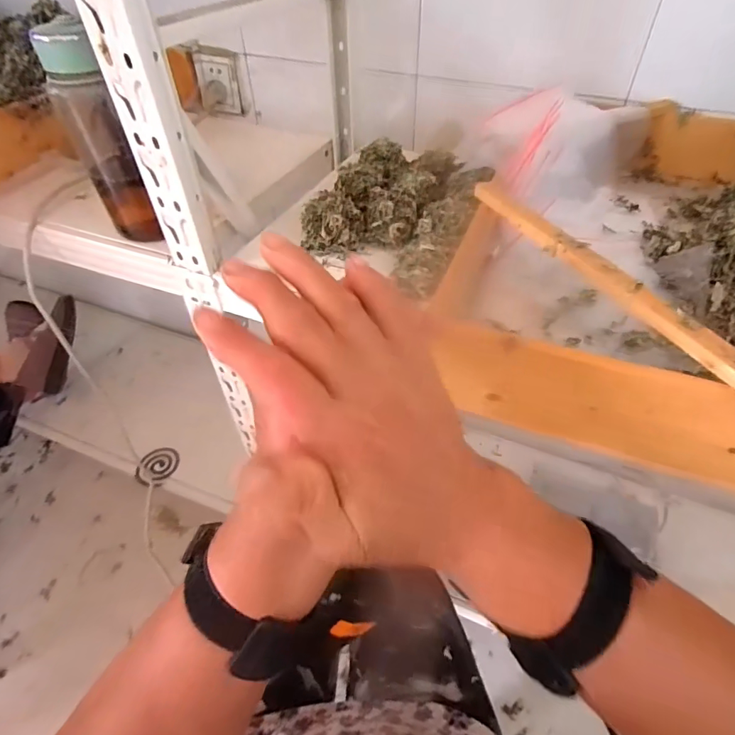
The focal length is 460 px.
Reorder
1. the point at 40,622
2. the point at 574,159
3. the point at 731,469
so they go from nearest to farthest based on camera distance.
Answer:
1. the point at 731,469
2. the point at 574,159
3. the point at 40,622

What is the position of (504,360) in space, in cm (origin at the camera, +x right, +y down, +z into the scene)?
(9.1, -0.5, 29.4)

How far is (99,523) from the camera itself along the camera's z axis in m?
1.07

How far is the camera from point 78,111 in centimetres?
43.2

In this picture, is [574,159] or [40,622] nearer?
[574,159]

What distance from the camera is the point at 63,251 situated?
552mm

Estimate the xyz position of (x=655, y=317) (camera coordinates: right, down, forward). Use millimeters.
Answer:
(187, -33, 284)

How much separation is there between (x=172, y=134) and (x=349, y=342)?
0.31 metres

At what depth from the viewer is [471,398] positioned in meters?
0.33

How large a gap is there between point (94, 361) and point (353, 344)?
113.5cm

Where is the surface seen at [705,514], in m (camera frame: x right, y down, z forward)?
(0.758, 0.327, 0.988)

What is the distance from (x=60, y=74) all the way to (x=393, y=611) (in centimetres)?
64.5

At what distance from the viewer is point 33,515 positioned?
106.8 centimetres

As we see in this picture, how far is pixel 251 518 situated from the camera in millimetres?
222

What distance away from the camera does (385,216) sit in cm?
46.8

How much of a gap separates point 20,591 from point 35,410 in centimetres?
37.3

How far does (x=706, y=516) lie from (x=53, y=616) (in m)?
1.39

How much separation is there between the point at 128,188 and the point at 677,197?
66.4cm

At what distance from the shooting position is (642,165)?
0.61 m

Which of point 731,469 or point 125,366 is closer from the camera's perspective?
point 731,469

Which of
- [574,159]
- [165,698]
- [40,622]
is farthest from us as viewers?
[40,622]

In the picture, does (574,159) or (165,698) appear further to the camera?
(574,159)

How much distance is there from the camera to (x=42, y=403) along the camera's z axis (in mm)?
1078
